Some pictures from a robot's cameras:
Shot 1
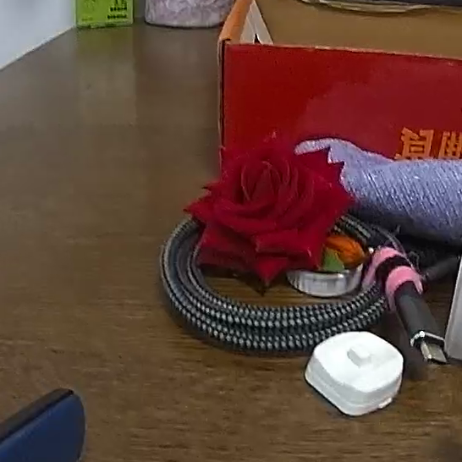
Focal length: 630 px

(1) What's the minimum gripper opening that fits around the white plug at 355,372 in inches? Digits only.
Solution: 1.1
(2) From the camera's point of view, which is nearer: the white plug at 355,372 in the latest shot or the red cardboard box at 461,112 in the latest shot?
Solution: white plug
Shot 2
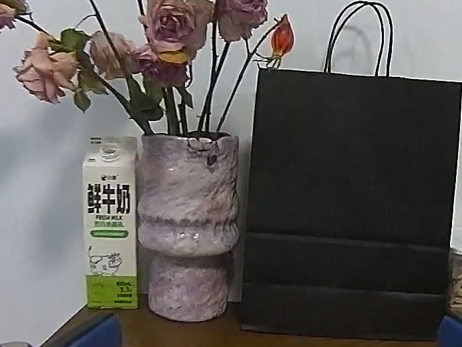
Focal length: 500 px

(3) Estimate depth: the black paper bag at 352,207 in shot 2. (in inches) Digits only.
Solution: 23.7
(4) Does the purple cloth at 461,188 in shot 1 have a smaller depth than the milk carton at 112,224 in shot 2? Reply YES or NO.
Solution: YES
